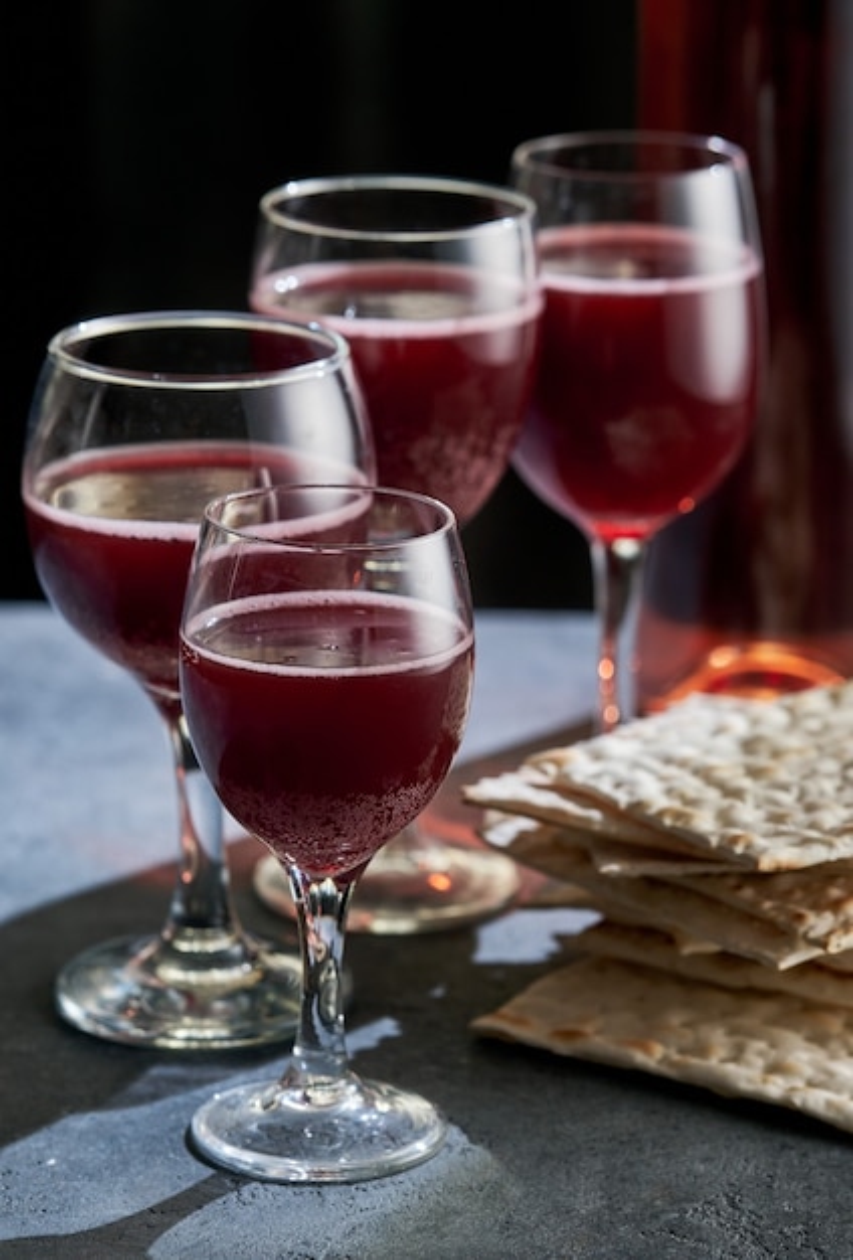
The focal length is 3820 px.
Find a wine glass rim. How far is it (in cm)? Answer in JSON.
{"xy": [194, 321], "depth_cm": 88.8}
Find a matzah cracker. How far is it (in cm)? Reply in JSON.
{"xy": [687, 914], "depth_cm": 84.2}
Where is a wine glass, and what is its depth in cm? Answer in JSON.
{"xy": [425, 411], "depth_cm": 94.1}
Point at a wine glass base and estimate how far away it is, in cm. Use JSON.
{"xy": [413, 888], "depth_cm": 95.9}
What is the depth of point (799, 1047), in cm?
82.8
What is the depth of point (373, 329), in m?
0.94
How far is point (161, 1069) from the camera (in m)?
0.85
